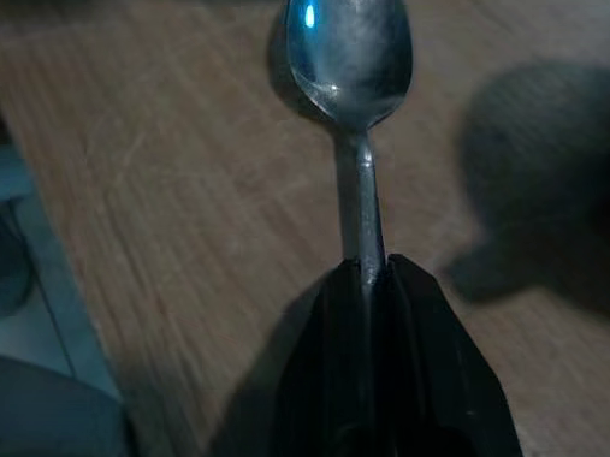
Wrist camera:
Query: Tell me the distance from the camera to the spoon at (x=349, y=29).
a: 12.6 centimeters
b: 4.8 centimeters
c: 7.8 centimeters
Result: a
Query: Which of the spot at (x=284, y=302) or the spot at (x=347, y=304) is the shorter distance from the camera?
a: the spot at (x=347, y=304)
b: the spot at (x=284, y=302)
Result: a
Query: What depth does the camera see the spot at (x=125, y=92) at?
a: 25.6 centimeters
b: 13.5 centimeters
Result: b
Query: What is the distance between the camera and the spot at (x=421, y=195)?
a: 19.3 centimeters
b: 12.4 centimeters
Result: b
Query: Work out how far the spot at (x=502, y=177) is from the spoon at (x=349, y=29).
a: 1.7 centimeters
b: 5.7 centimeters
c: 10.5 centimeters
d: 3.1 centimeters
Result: b
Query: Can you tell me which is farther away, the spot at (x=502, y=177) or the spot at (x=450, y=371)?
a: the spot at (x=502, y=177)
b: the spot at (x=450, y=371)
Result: a
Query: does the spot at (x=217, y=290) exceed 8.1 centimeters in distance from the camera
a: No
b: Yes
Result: b
